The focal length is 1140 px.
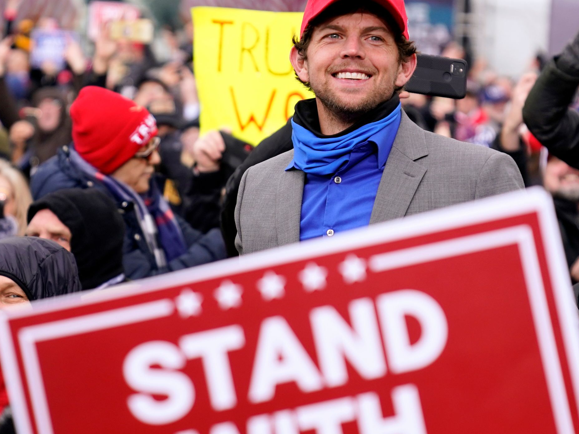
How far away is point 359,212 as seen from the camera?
2.97m

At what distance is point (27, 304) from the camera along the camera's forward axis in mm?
3527

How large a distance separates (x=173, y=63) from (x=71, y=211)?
40.5 ft

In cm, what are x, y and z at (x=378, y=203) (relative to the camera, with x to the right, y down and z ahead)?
(23, -3, 289)

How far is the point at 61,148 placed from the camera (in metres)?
5.29

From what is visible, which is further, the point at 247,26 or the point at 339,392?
the point at 247,26

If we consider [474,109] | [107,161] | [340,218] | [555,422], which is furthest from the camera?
[474,109]

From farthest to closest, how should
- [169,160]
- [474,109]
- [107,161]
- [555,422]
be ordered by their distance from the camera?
[474,109], [169,160], [107,161], [555,422]

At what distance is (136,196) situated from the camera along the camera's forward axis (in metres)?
4.95

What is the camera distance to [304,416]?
59.2 inches

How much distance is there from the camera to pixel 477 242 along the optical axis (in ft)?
4.91

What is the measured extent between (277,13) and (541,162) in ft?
7.63

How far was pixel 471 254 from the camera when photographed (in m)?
1.50

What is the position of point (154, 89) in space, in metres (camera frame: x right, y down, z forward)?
(-1.10, -1.05, 9.44)

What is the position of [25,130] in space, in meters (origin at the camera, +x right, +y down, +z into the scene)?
(-2.08, -0.69, 9.11)

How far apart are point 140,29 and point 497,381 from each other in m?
12.0

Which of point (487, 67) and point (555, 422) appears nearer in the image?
point (555, 422)

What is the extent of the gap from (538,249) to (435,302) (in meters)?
0.15

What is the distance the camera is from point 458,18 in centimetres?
1920

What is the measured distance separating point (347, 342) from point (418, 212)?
4.63 ft

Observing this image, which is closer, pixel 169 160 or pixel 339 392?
pixel 339 392

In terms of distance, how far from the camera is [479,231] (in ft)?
4.90

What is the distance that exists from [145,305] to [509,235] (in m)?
0.49
